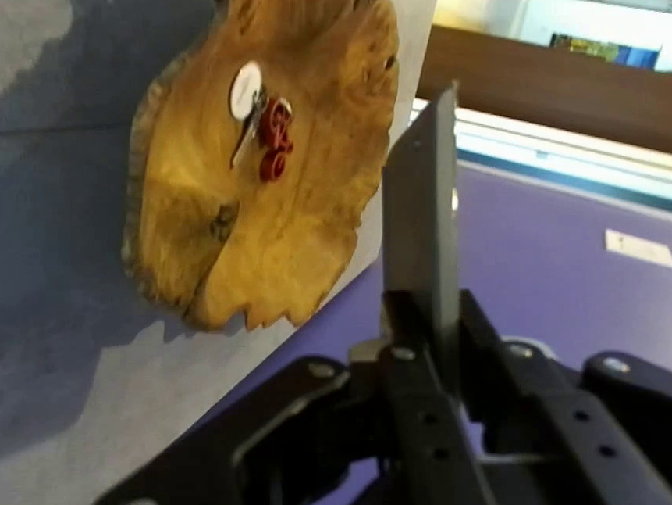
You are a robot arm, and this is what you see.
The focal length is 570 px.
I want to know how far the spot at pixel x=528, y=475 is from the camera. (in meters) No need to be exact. 0.09 m.
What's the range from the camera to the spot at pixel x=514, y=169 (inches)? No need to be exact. 109 in.
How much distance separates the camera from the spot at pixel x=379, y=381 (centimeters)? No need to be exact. 12 cm.
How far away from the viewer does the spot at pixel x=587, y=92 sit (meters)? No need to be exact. 2.79 m.
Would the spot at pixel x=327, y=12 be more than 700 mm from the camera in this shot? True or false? False.
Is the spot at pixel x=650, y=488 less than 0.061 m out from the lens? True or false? False.
